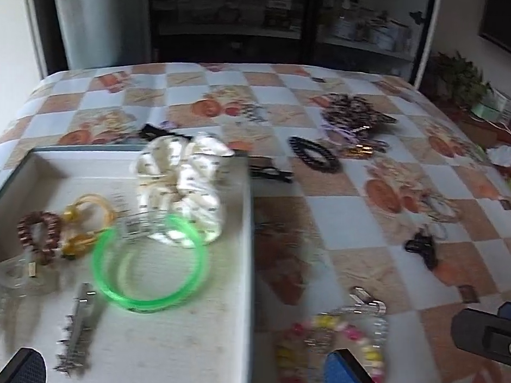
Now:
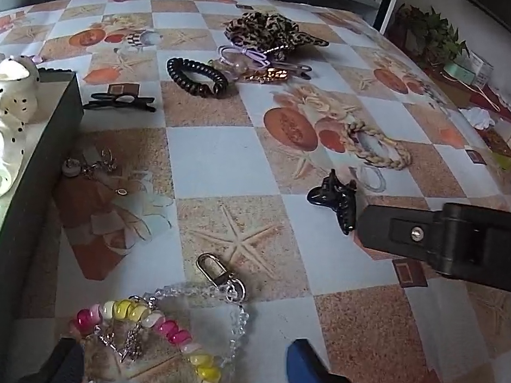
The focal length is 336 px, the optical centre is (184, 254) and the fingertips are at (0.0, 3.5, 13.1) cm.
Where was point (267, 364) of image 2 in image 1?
[400, 352]
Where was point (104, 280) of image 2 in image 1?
[296, 304]
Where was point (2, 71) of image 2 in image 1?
[206, 146]
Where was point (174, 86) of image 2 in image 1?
[298, 161]
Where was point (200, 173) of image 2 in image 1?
[337, 232]
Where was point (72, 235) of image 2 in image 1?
[265, 275]
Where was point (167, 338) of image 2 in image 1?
[348, 337]
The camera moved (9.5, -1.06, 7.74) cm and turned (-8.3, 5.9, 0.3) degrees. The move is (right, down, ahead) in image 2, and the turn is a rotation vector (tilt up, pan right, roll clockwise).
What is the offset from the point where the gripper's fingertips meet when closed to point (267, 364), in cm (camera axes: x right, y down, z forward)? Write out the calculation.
Match in image 1: (400, 352)
Lens distortion: too large to triangulate
Depth ≈ 14.3 cm
Right of the camera ≈ 3.7 cm
Down from the camera ≈ 5.0 cm
Offset = (right, down, depth) − fingertips = (3.7, 5.0, 14.3) − (0.0, 3.5, 13.1) = (3.7, 1.5, 1.2) cm
Between the fingers? maybe
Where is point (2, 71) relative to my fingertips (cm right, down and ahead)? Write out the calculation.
Match in image 1: (206, 146)
Lens distortion: too large to triangulate
Depth ≈ 15.1 cm
Right of the camera ≈ -10.4 cm
Down from the camera ≈ -10.5 cm
Offset = (right, down, depth) − fingertips = (-10.4, -10.5, 15.1) − (0.0, 3.5, 13.1) = (-10.4, -14.0, 2.0) cm
Between the fingers? no
